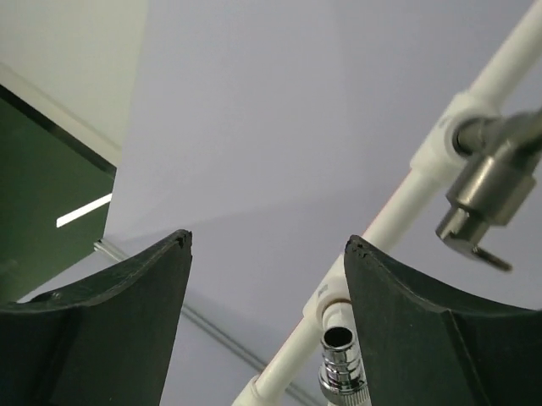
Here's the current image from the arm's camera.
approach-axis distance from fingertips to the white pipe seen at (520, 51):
0.130 m
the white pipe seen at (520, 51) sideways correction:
0.163 m to the right
